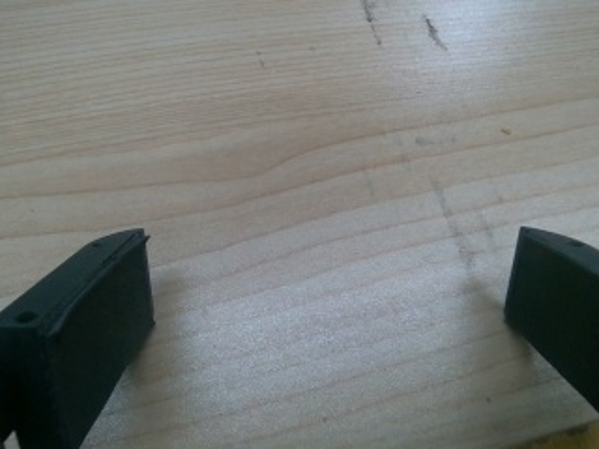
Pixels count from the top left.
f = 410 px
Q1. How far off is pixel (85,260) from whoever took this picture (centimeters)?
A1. About 7.0 cm from the camera.

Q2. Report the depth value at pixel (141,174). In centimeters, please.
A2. Looks like 11.7 cm.

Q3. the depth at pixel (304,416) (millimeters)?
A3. Around 89 mm.

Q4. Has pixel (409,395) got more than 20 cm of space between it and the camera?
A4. no

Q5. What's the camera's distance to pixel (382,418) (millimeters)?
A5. It's 89 mm away.

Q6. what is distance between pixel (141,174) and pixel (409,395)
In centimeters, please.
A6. Looks like 9.2 cm.

